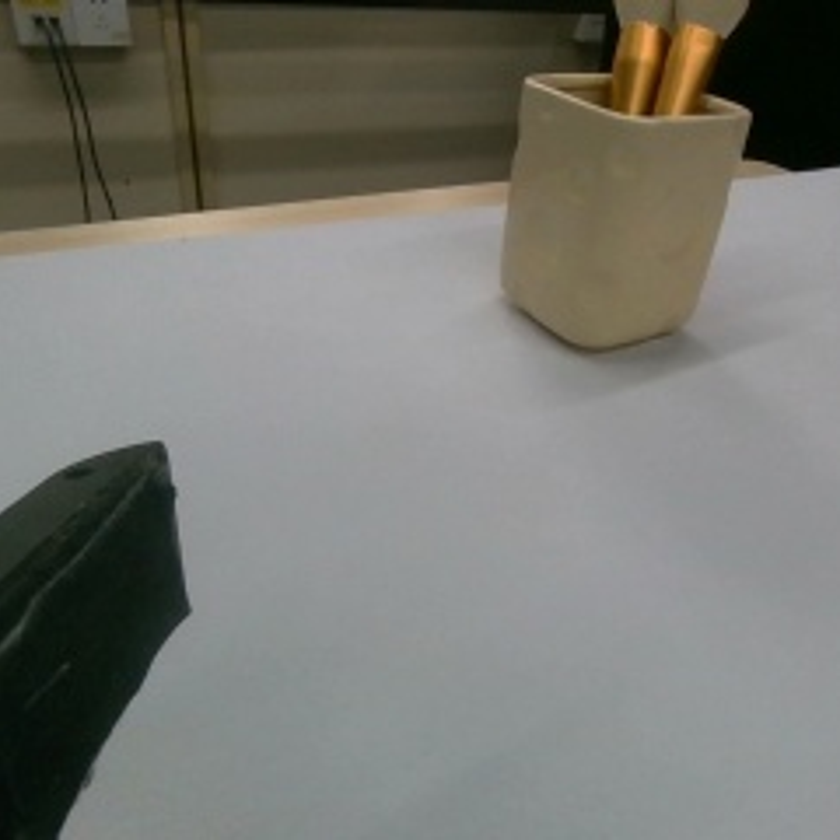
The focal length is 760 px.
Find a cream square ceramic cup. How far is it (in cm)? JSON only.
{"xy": [621, 180], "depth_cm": 30.8}
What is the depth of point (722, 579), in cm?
24.6
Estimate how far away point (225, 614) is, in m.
0.217
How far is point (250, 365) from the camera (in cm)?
32.6
